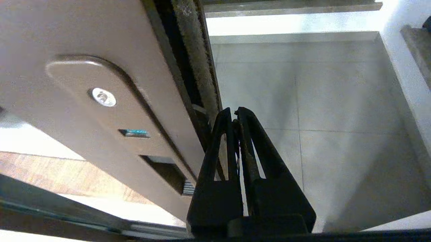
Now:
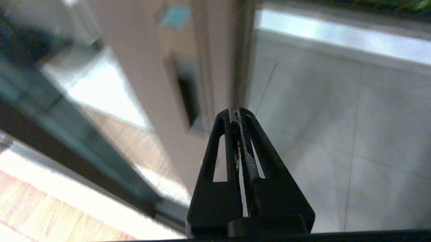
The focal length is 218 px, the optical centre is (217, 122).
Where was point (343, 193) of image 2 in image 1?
[298, 168]
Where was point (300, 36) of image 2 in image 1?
[234, 34]
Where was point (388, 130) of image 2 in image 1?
[326, 99]
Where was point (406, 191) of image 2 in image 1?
[350, 150]
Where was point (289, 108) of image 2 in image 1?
[236, 102]
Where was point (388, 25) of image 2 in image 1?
[304, 6]
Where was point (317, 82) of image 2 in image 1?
[257, 72]
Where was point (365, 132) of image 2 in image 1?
[307, 107]
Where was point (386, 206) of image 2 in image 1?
[336, 169]
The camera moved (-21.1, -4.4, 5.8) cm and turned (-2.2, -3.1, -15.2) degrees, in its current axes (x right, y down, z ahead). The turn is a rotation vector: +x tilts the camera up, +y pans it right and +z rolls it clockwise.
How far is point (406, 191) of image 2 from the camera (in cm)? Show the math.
Same point in image 1: (350, 150)
Lens distortion: small
Without the rotation = (350, 150) rotated by (2.2, 3.1, 15.2) degrees = (354, 179)
Parallax in x = 354 − 406 = -52 px
Pixels from centre = 354 − 217 = 137 px
Depth = (focal length × move right − pixels from centre × move ahead) / parallax = (218 × (-21.1) − 137 × 5.8) / (-52) = (-4599.8 − 794.6) / (-52) = -5394.4 / (-52) = 103.7 cm
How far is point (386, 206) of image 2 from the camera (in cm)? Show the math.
Same point in image 1: (336, 169)
Lens distortion: small
Without the rotation = (336, 169) rotated by (2.2, 3.1, 15.2) degrees = (334, 193)
Parallax in x = 334 − 386 = -52 px
Pixels from centre = 334 − 217 = 117 px
Depth = (focal length × move right − pixels from centre × move ahead) / parallax = (218 × (-21.1) − 117 × 5.8) / (-52) = (-4599.8 − 678.6) / (-52) = -5278.4 / (-52) = 101.5 cm
